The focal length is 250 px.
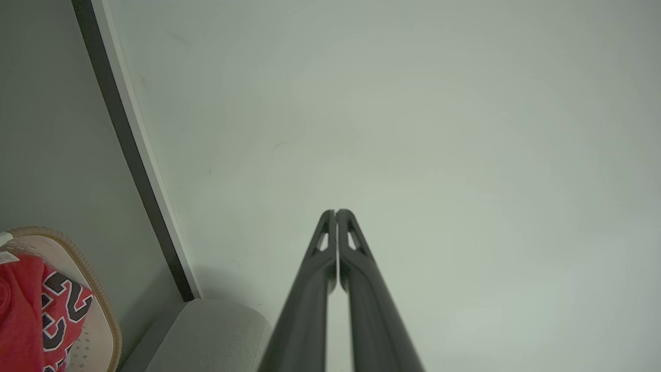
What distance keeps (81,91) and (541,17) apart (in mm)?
893

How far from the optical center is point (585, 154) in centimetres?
54.5

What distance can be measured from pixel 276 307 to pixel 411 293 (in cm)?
45.1

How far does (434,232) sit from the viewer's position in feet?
2.218

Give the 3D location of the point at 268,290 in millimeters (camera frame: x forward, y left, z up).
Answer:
(812, 203, -303)

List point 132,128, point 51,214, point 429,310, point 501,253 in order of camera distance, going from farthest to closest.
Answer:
point 429,310, point 501,253, point 132,128, point 51,214

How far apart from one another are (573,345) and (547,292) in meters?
0.352

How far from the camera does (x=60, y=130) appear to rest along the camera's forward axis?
440 millimetres

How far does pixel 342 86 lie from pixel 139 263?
0.682 m

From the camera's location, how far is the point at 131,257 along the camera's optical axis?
24.66 inches

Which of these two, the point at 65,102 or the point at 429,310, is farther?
the point at 429,310

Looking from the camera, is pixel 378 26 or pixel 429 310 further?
pixel 429 310

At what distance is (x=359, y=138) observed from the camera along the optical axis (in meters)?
0.557

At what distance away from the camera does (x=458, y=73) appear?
1.598 feet

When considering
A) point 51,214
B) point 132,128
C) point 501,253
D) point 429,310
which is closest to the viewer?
point 51,214

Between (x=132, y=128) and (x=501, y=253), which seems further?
(x=501, y=253)

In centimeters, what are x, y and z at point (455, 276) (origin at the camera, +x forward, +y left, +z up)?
(75.0, -37.4, -24.0)

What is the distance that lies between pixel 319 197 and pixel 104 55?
536mm

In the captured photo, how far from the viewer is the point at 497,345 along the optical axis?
2.959 ft

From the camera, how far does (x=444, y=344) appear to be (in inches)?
36.03

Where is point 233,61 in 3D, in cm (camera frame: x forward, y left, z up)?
(48.7, 19.1, 26.7)

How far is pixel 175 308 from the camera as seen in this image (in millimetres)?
684

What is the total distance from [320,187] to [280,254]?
0.831 ft
